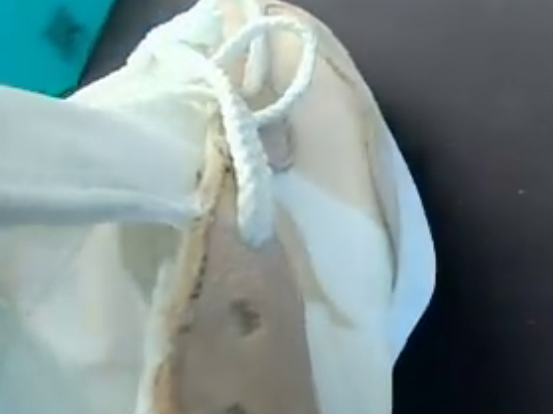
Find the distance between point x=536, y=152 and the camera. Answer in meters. 0.165 meters
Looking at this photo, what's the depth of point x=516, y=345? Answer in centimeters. 13.8 centimeters
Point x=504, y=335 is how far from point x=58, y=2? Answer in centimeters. 41.1 centimeters
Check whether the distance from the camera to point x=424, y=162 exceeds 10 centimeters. yes
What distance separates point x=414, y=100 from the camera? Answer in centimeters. 19.9 centimeters
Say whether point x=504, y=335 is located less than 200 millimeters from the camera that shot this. yes
